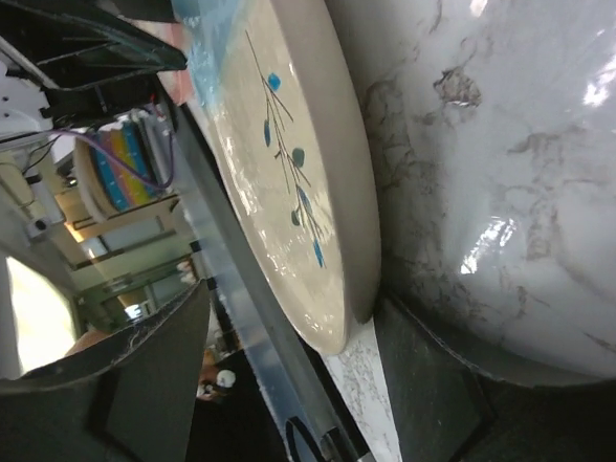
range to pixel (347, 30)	11 cm.
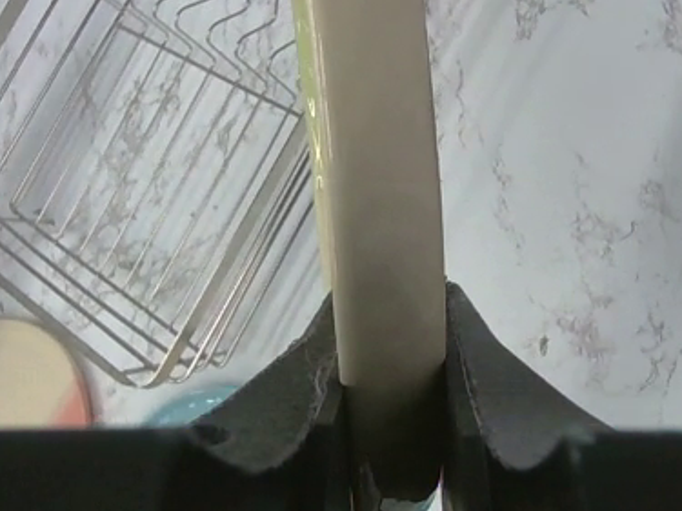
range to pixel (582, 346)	46 cm.
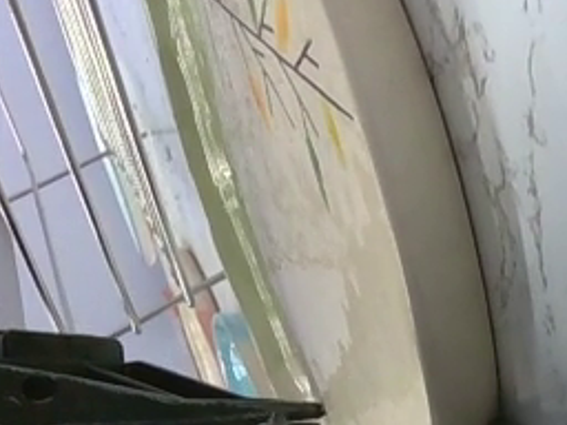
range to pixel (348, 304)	20 cm.
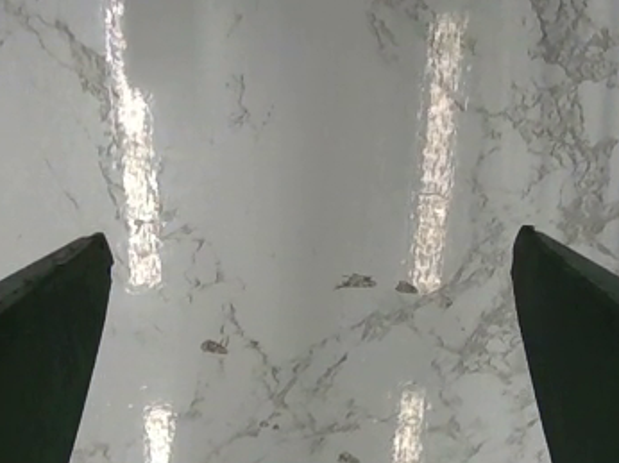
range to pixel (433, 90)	24 cm.
